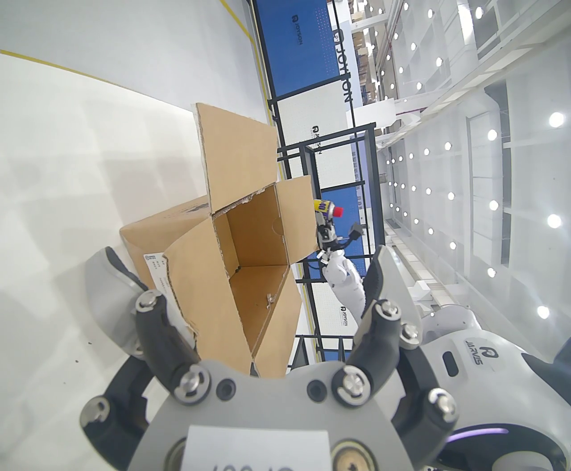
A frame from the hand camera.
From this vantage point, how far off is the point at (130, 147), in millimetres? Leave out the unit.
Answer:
338
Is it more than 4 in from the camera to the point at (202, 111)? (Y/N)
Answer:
Y.
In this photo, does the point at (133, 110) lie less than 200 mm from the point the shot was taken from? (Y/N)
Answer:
N.
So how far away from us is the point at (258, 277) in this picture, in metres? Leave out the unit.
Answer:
0.557
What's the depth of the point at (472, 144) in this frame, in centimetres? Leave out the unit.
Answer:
379.0
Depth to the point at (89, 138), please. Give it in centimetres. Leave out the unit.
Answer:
27.8
